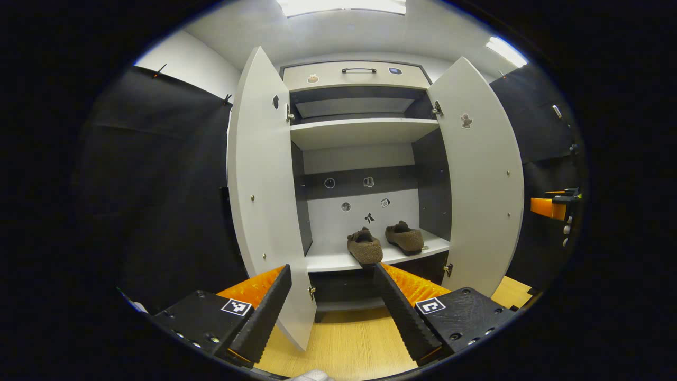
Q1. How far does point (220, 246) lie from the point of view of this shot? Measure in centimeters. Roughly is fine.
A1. It's about 79cm away.

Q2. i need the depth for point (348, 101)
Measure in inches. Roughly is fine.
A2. It's 23in away.

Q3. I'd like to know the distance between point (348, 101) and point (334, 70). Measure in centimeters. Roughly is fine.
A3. roughly 17cm

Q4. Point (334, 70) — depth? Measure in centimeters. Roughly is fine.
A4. It's 43cm away.

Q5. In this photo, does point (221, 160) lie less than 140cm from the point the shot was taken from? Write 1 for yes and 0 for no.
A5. 1

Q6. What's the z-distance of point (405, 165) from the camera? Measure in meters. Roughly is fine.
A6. I'd estimate 0.69m.

